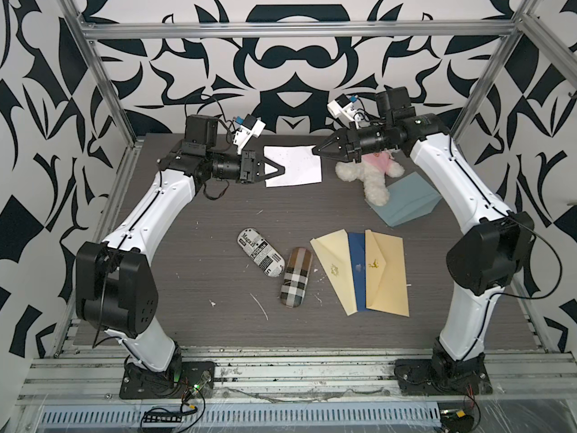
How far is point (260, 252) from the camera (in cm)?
91.6
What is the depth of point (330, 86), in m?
1.11
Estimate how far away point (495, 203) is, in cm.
51.9
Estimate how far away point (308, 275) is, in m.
0.89
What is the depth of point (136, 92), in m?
1.12
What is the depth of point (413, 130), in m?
0.61
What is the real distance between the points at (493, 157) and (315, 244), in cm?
62.9
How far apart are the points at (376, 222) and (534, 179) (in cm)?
41.8
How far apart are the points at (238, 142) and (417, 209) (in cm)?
61.6
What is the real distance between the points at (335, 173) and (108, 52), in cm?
75.0
